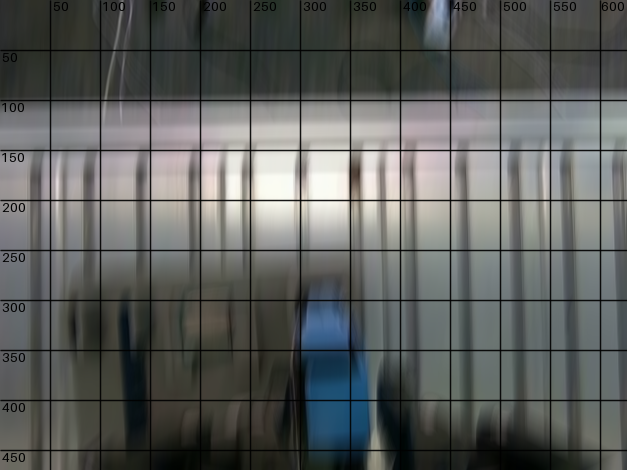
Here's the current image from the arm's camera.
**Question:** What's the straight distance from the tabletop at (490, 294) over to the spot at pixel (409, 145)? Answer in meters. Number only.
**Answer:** 0.127

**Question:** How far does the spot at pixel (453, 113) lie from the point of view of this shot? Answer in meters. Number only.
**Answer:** 0.290

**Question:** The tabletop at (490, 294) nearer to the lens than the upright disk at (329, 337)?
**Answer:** No.

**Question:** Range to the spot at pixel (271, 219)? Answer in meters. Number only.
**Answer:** 0.290

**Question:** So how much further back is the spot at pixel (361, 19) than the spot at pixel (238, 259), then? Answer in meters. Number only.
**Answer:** 0.850

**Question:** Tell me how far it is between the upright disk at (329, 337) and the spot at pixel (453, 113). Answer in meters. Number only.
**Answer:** 0.225

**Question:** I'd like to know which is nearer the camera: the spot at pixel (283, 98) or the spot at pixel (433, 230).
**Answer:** spot at pixel (433, 230)

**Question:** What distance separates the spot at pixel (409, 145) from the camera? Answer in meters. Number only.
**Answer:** 0.291

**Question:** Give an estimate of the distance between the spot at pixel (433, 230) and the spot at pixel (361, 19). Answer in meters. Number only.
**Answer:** 1.065

